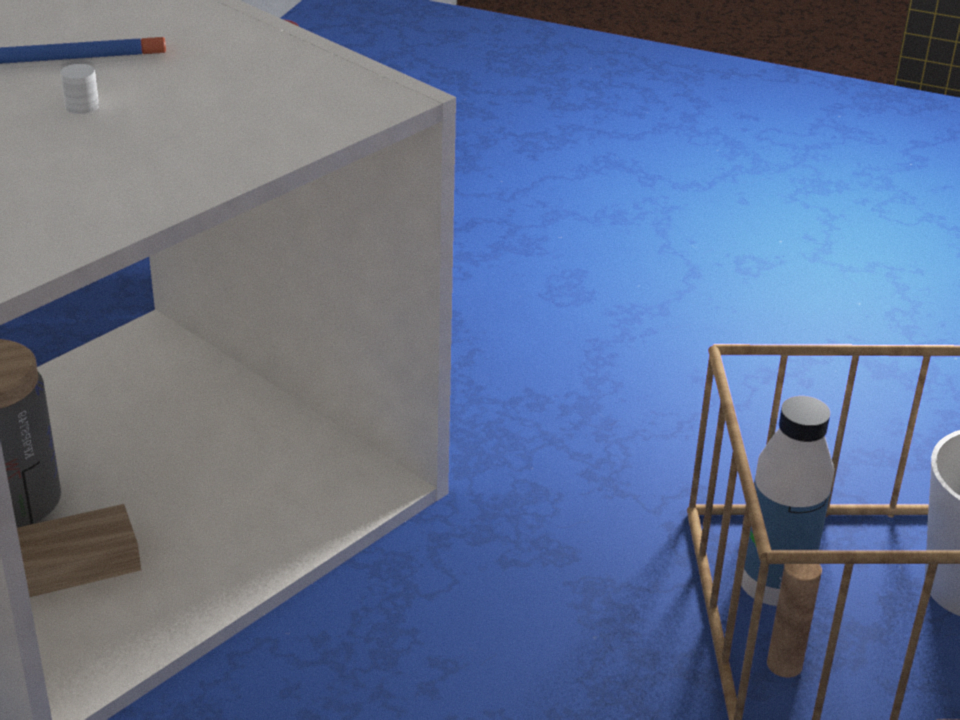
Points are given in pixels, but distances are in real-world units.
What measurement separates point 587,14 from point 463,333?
7.852 ft

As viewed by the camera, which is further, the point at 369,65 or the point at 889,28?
the point at 889,28

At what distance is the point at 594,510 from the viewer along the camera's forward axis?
1133 mm

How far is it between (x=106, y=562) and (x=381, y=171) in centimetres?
30.6

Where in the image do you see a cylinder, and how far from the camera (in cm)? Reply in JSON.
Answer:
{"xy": [793, 618], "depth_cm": 97.9}

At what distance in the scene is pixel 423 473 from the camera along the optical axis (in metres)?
1.13

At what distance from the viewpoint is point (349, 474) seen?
3.740 ft

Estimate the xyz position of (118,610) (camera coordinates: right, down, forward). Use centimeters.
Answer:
(-22.8, 15.8, 102.5)

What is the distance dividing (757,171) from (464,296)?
35.7cm

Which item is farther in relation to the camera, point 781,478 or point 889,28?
point 889,28

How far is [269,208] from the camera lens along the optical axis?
1129 mm

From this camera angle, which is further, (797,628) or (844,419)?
(844,419)

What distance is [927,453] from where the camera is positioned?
1195mm

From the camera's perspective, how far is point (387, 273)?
106.5cm

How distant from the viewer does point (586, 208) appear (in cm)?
147.3

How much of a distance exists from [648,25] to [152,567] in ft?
8.80

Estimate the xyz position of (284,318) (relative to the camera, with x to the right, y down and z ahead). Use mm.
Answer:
(-141, -30, 1175)

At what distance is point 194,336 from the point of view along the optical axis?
4.174ft

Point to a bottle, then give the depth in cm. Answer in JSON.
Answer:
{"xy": [791, 489], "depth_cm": 100.3}
